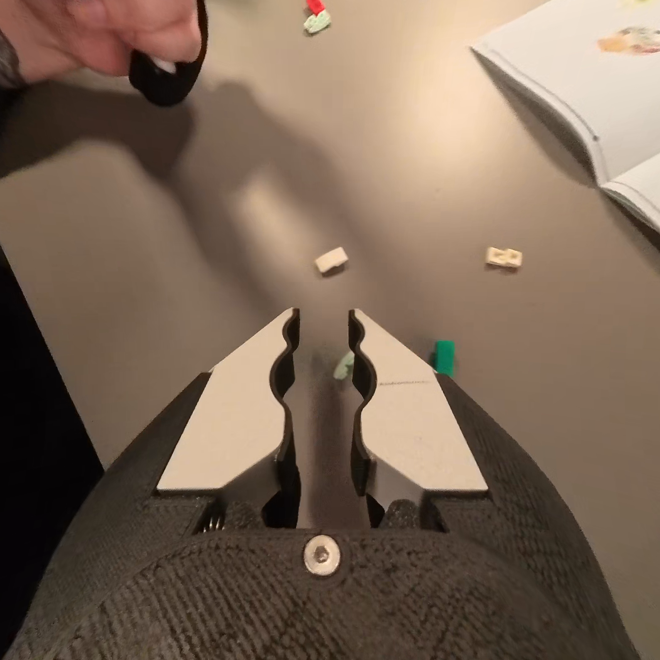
What's the distance to the surface at x=477, y=94 from the camera position?
20.1 cm.

What depth does the camera see the surface at x=72, y=317 at?
18.3 cm.

Find the depth of the surface at x=583, y=228.
17.5 cm.

What's the depth of the surface at x=514, y=369 in this frame?
16.0 cm.

Please report the distance between the lens and the surface at x=487, y=428.
7.7 cm.

how far away is the surface at x=428, y=62 from the camera in this shot
21.0 cm.

Give me the depth of the surface at x=619, y=267.
16.9 cm.

How far do you reckon the surface at x=477, y=94 is from the surface at x=428, y=62?
4.0 cm.

